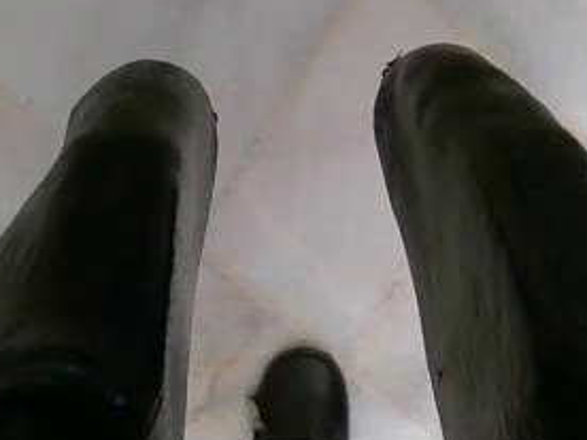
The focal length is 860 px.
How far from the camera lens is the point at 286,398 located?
0.635 m

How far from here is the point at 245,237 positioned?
65.7 cm

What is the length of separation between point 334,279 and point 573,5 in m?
0.276

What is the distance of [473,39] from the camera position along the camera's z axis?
64.8 cm

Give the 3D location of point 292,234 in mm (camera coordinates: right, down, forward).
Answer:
(-3, 11, 656)

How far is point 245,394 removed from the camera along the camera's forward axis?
0.664 metres

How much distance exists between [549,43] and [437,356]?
0.601 m

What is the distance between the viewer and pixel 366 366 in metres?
0.661

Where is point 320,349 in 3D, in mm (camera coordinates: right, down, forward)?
(19, 98, 661)

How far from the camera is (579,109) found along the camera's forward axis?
65.2 centimetres

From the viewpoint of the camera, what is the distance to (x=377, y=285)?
657mm

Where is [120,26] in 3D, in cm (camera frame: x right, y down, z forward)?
(-13.5, -14.9, 64.9)

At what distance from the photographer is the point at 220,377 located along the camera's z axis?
2.178 feet

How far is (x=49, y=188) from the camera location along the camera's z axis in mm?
78
